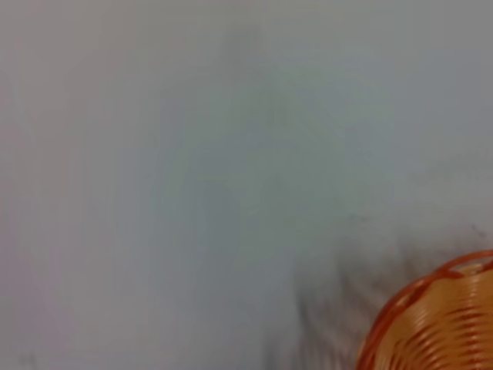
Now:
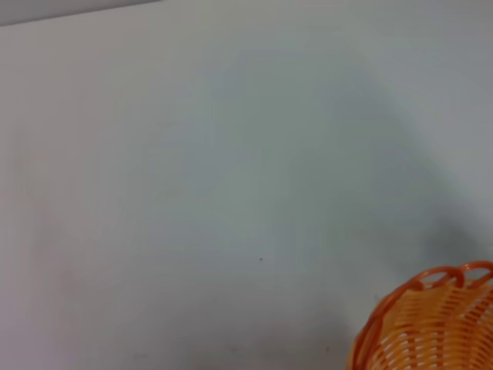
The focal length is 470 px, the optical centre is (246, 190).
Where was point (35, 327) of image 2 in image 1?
[236, 160]
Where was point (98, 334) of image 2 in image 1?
[318, 185]
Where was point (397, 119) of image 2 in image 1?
out of view
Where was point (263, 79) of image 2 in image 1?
out of view
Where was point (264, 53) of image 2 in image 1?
out of view
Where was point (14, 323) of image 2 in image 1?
[209, 149]
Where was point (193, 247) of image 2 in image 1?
[458, 88]
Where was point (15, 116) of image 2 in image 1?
out of view
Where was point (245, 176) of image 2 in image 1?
out of view
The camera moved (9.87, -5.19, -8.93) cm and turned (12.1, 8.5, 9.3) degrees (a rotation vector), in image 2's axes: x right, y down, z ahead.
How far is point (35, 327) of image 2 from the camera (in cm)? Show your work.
Same point in image 1: (236, 160)
Lens distortion: small
Without the rotation = (236, 160) rotated by (-12.1, -8.5, -9.3) degrees = (168, 268)
Shift in x = 168 - 35 = 133 px
Pixels from centre = 168 - 246 = -78 px
Depth = (focal length * move right - pixels from centre * move ahead) / shift = (470 * 9.87 - (-78) * (-8.93)) / 133 = (4638.9 - 696.54) / 133 = 3942.36 / 133 = 29.6 cm
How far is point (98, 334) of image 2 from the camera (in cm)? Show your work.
Same point in image 1: (318, 185)
Lens distortion: small
Without the rotation = (318, 185) rotated by (-12.1, -8.5, -9.3) degrees = (255, 279)
Shift in x = 255 - 98 = 157 px
Pixels from centre = 255 - 246 = 9 px
Depth = (focal length * move right - pixels from centre * move ahead) / shift = (470 * 9.87 - 9 * (-8.93)) / 157 = (4638.9 - (-80.37)) / 157 = 4719.27 / 157 = 30.1 cm
